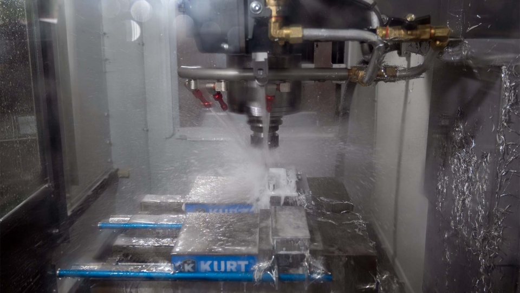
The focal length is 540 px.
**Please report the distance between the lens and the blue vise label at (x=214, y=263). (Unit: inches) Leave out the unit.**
38.3

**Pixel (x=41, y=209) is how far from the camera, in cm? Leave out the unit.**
113.4

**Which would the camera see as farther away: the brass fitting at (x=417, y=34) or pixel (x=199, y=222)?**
pixel (x=199, y=222)

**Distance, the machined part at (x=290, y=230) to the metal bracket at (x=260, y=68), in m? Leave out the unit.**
0.294

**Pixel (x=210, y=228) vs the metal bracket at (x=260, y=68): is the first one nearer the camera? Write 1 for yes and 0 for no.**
0

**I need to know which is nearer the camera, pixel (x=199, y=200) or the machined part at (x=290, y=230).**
machined part at (x=290, y=230)

